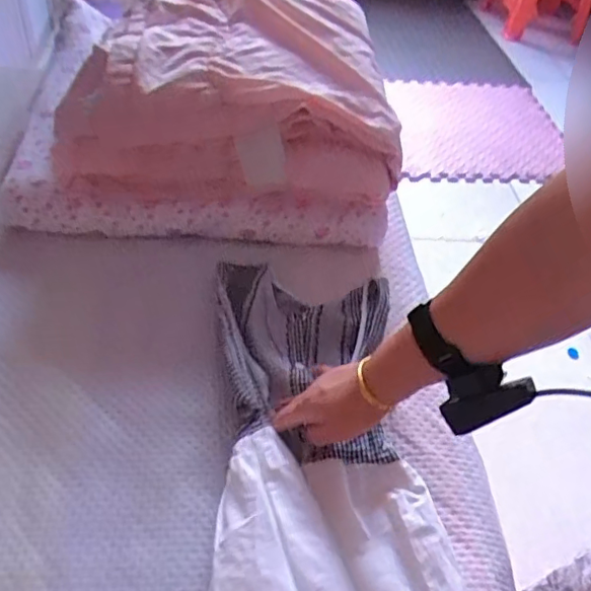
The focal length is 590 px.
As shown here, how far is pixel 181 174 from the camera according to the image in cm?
81.7

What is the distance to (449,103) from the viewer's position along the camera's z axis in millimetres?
2373

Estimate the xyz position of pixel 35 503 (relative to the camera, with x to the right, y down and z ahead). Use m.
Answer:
(-0.258, 0.207, 0.577)

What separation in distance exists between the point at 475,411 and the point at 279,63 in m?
0.593

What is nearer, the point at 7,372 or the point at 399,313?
the point at 7,372

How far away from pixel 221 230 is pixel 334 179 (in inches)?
6.91

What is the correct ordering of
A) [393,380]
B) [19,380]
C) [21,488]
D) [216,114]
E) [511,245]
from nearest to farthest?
[511,245], [393,380], [21,488], [19,380], [216,114]

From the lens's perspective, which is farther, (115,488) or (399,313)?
(399,313)

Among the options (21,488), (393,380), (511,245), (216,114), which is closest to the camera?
(511,245)

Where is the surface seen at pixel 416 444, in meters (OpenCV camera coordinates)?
(0.136, 0.168, 0.668)

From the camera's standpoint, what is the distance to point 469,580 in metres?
0.566

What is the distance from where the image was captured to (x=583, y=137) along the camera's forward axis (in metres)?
2.425

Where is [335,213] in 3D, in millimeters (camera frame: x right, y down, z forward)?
(56, -117, 853)

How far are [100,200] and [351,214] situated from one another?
35.6 cm

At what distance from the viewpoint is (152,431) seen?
64.7cm

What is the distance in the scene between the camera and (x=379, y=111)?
2.717ft

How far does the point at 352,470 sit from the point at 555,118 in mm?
2232

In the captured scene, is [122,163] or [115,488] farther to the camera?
[122,163]

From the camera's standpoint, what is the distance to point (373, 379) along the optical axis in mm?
543

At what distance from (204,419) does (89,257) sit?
331 mm

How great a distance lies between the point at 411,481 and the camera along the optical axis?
1.975 feet

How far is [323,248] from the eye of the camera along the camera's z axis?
87.1cm

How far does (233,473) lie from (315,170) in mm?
434
